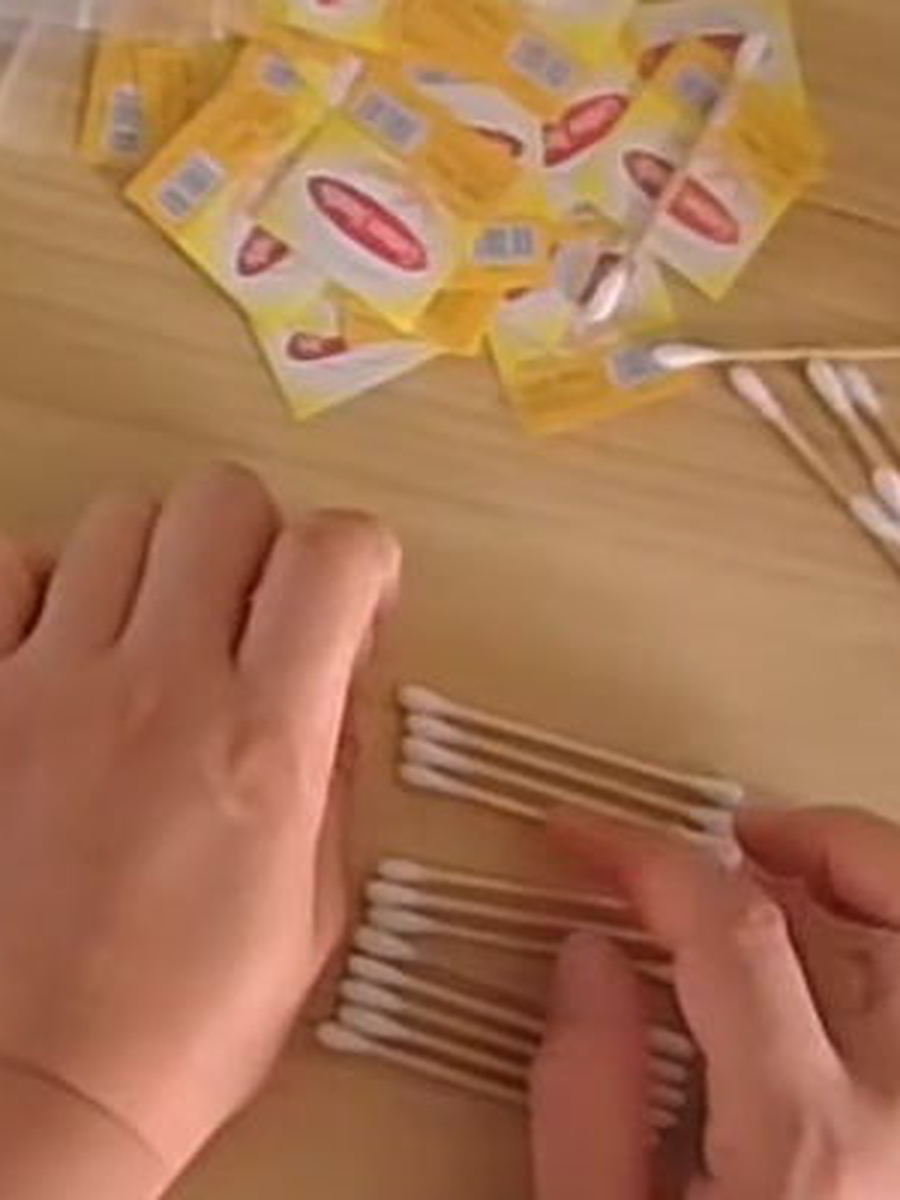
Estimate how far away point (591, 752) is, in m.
0.41
